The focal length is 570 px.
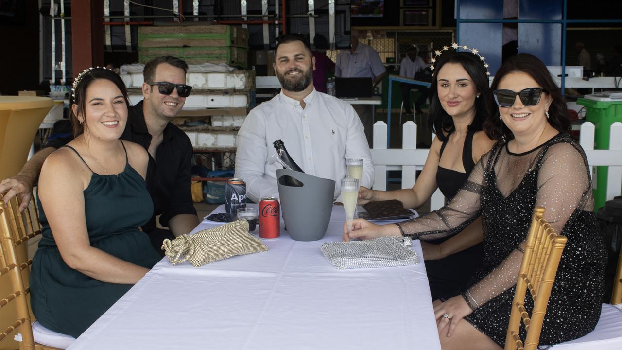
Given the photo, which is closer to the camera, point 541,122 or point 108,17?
point 541,122

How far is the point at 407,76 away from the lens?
43.8 ft

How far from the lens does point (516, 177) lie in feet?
6.77

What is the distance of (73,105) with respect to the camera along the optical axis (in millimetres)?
2332

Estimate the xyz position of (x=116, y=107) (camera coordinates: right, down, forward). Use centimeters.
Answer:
(-77, -27, 227)

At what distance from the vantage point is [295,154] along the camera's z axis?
11.1 feet

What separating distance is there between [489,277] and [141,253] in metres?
1.33

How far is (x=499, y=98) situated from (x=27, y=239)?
1857 mm

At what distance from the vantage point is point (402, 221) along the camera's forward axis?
2256mm

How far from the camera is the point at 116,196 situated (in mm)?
2193

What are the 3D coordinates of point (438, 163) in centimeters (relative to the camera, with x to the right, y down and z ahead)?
(64, -6, 287)

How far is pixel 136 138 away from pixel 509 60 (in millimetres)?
1839

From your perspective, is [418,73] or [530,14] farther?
[418,73]

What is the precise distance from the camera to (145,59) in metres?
5.82

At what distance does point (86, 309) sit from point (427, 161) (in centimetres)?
173

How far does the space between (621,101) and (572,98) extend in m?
2.84

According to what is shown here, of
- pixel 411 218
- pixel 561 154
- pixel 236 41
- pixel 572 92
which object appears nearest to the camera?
pixel 561 154

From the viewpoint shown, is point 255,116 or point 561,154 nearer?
point 561,154

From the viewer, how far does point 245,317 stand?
1.34 m

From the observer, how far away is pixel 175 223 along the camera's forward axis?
119 inches

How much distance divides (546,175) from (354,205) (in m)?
0.65

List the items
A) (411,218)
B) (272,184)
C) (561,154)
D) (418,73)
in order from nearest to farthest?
(561,154)
(411,218)
(272,184)
(418,73)

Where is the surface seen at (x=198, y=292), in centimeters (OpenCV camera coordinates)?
(-29, 31, 150)
